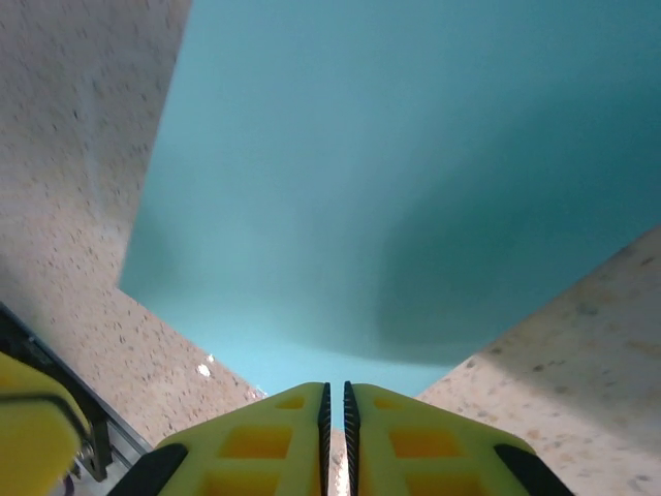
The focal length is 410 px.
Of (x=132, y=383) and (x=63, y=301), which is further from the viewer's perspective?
(x=63, y=301)

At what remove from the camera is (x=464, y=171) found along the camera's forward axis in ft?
0.278

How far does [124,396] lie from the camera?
10.05 inches

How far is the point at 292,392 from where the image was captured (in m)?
0.083

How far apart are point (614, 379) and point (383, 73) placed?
8.3 cm

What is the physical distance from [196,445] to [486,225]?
69 millimetres

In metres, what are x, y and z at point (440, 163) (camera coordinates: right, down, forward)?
(0.023, -0.019, 0.086)

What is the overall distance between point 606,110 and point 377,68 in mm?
45

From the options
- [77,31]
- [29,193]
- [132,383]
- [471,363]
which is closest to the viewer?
[471,363]

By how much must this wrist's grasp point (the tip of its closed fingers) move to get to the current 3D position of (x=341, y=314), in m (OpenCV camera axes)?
(0.001, -0.017, 0.018)

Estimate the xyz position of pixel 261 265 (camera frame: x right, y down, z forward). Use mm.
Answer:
(-21, 4, 119)

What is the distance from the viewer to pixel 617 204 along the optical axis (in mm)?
76

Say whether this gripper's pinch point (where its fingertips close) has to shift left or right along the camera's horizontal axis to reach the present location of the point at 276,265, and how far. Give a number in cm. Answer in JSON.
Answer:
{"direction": "left", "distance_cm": 1.7}

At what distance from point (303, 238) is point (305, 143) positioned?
0.025 m

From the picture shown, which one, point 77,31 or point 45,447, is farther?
point 77,31

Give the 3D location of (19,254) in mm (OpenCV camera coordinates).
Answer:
(-242, 2, 310)

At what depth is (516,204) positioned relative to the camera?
0.082 m

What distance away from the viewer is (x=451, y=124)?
0.273ft

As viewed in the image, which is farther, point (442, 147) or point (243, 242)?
point (243, 242)

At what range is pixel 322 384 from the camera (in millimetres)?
87

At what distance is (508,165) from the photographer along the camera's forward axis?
0.264ft

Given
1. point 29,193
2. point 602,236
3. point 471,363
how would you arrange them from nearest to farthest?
1. point 602,236
2. point 471,363
3. point 29,193

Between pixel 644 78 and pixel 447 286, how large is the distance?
0.053 m

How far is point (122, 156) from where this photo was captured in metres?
0.182

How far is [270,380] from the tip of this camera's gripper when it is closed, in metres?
0.048

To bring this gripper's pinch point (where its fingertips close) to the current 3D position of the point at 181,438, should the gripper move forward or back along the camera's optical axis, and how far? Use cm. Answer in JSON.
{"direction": "back", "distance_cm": 2.8}
